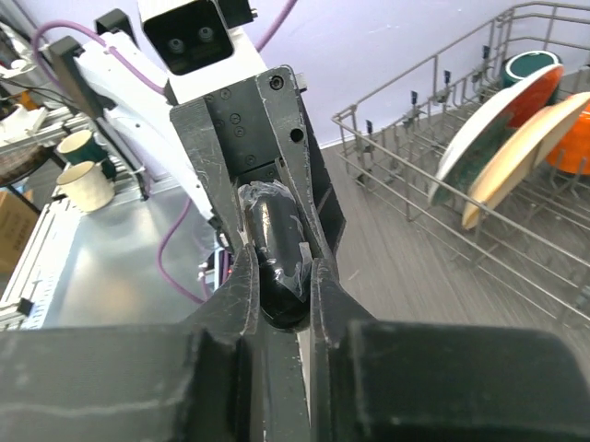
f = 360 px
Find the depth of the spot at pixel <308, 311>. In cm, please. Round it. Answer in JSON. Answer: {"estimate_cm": 13}
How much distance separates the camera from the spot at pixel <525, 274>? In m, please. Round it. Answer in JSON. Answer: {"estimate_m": 0.47}
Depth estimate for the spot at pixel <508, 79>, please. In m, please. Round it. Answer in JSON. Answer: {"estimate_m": 0.58}
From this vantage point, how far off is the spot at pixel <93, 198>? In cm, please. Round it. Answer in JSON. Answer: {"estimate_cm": 80}
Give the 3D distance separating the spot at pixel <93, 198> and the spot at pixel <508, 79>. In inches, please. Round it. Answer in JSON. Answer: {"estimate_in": 33}
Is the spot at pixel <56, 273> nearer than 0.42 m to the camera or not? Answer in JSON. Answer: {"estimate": false}
